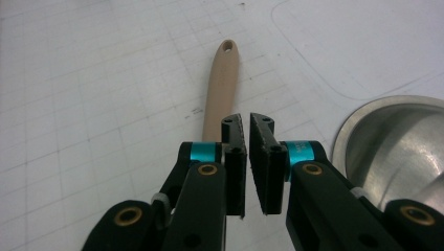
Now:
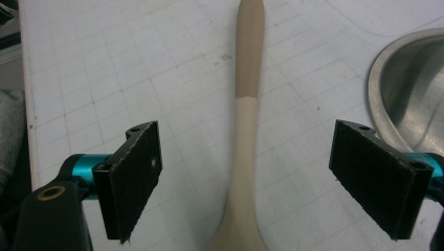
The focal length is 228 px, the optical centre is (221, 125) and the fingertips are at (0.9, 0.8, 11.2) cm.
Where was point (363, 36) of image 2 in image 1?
[334, 97]
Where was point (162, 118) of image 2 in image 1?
[126, 174]
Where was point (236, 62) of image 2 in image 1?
[206, 117]
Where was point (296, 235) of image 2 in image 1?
out of view
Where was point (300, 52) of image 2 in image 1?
[271, 111]
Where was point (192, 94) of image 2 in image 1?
[159, 149]
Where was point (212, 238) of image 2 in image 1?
out of view
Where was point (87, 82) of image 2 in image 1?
[54, 126]
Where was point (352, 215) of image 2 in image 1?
out of view
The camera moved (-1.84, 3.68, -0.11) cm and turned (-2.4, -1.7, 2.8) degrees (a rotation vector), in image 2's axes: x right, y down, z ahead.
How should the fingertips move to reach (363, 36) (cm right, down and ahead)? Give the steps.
In image 1: (334, 97)
Lens distortion: small
With the camera's turn undone = (334, 97) rotated by (2.4, 1.7, -2.8) degrees = (342, 81)
Shift in y = 81 − 36 = 45 px
Pixels from centre = 81 − 125 = -44 px
Depth = (focal length × move down − pixels from centre × move ahead) / shift = (228 × 3.68 − (-44) × (-0.11)) / 45 = (839.04 − 4.84) / 45 = 834.2 / 45 = 18.5 cm
Right of the camera ≈ 11.7 cm
Down from the camera ≈ -7.4 cm
Offset = (right, down, depth) − fingertips = (11.7, -7.4, 18.5) − (0.9, 0.8, 11.2) = (10.8, -8.2, 7.3) cm
Between the fingers? no
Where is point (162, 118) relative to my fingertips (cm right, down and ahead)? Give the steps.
In image 1: (126, 174)
Lens distortion: small
With the camera's turn undone = (126, 174) rotated by (2.4, 1.7, -2.8) degrees = (137, 168)
Shift in y = 168 − 118 = 50 px
Pixels from centre = 168 − 125 = 43 px
Depth = (focal length × move down − pixels from centre × move ahead) / shift = (228 × 3.68 − 43 × (-0.11)) / 50 = (839.04 − (-4.73)) / 50 = 843.77 / 50 = 16.9 cm
Right of the camera = (x − centre x) × depth / focal length = (162 − 221) × 16.9 / 228 = -4.4 cm
Down from the camera = (y − centre y) × depth / focal length = (118 − 125) × 16.9 / 228 = -0.5 cm
Offset = (right, down, depth) − fingertips = (-4.4, -0.5, 16.9) − (0.9, 0.8, 11.2) = (-5.3, -1.3, 5.7) cm
Between the fingers? no
